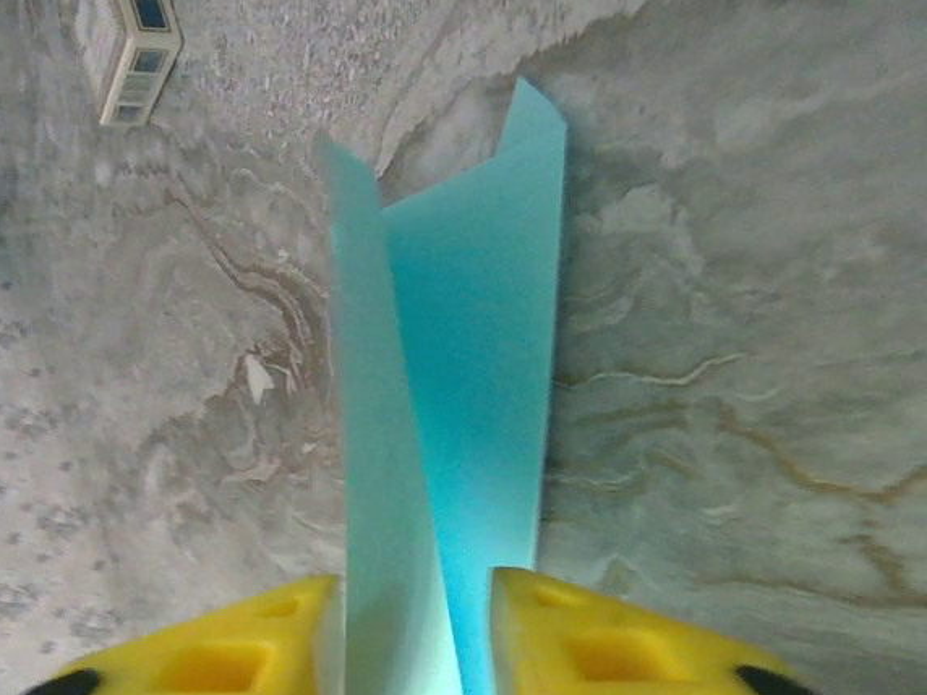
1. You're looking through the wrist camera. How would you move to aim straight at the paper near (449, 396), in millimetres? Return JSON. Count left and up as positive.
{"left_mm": -7, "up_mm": 9}
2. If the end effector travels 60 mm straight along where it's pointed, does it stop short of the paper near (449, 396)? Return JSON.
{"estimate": false}
